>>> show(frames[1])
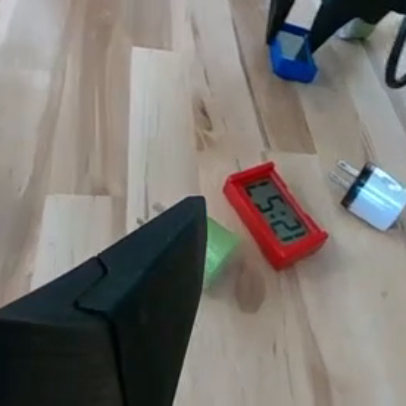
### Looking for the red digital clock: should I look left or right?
right

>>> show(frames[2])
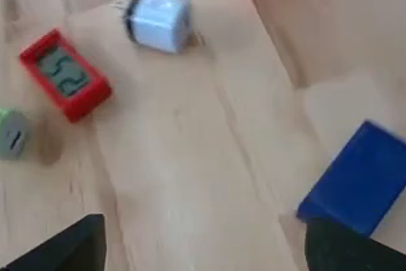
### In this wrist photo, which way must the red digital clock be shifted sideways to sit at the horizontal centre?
right

